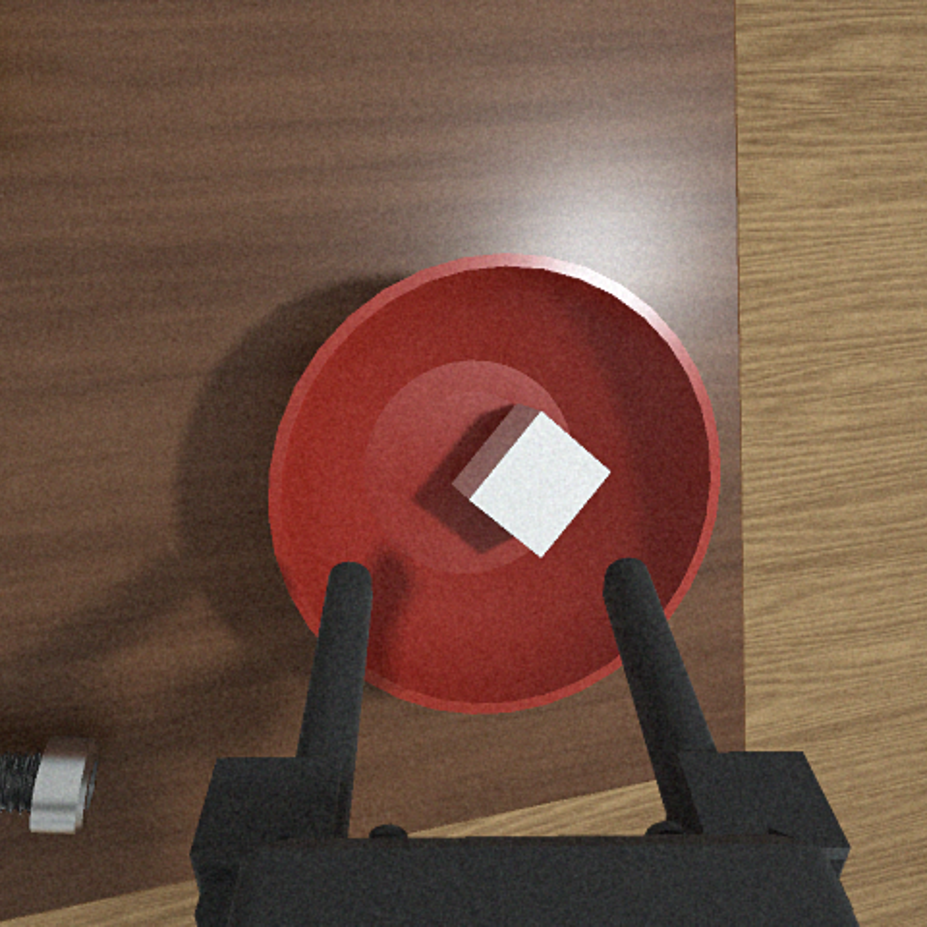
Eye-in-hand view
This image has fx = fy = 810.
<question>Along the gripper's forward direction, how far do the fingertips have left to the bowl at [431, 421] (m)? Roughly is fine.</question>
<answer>Roughly 0.07m ahead of the tips.</answer>
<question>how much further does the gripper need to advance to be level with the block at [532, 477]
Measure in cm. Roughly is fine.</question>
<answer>Around 5cm to go.</answer>
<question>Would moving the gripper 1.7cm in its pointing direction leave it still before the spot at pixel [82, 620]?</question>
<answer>Yes.</answer>
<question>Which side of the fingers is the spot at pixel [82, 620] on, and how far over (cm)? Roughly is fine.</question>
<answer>I'd say 11cm left.</answer>
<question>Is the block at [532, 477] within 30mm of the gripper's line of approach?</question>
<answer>Yes.</answer>
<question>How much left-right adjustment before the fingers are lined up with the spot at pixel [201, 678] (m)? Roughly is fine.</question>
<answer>Looks like 0.08m left.</answer>
